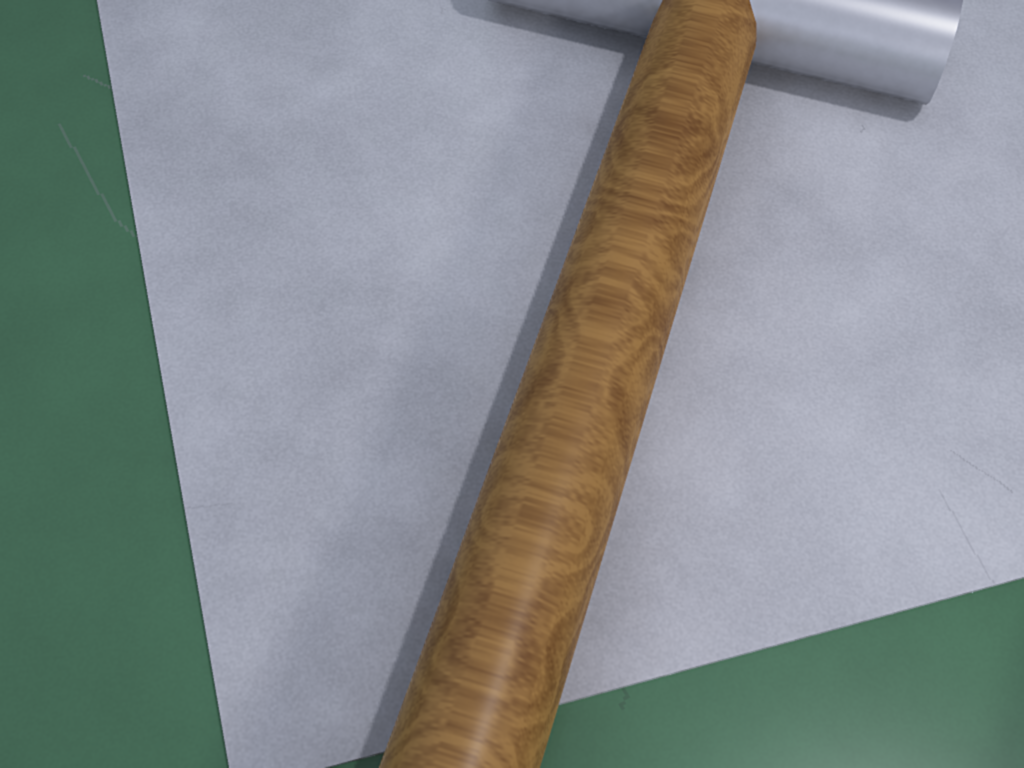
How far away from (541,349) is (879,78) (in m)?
0.12

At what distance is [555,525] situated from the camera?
0.22m

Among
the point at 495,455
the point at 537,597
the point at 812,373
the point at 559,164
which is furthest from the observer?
the point at 559,164

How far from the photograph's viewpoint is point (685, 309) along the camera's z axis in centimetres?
28.0

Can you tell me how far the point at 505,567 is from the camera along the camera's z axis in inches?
8.60

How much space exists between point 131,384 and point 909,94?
0.618ft

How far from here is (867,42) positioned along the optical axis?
0.977 feet

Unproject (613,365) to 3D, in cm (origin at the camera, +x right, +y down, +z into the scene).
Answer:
(1.9, -0.3, 24.2)

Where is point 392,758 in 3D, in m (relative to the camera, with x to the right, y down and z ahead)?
(-0.019, 0.059, 0.206)

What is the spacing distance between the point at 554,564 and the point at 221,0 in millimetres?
184

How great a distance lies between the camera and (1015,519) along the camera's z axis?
0.837 feet

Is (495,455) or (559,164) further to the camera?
(559,164)

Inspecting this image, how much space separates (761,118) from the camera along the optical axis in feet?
1.02

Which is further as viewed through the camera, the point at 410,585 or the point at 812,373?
the point at 812,373

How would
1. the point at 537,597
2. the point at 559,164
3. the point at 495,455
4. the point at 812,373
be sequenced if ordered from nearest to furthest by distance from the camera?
the point at 537,597
the point at 495,455
the point at 812,373
the point at 559,164

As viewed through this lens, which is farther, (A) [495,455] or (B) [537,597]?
(A) [495,455]

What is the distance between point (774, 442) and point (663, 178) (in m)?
0.06

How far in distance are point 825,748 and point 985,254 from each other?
0.12 metres

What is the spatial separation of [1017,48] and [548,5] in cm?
11.9

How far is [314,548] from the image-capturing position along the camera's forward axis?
0.25 meters

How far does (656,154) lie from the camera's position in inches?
10.61

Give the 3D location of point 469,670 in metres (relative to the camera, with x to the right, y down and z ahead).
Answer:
(-0.007, 0.046, 0.209)

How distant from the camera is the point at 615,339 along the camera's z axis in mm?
245
